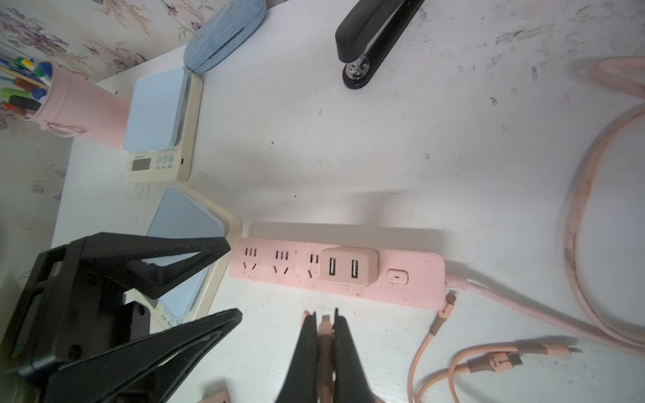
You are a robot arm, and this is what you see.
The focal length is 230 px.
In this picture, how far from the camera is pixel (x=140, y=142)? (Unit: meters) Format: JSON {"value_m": 0.367}
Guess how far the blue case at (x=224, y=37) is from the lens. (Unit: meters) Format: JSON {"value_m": 0.345}
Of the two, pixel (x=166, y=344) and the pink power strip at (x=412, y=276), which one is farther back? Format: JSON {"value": "pink power strip at (x=412, y=276)"}
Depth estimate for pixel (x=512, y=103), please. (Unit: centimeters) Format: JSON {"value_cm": 21.6}
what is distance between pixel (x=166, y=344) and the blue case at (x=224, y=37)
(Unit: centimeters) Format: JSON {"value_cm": 38.3}
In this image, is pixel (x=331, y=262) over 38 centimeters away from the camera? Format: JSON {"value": false}
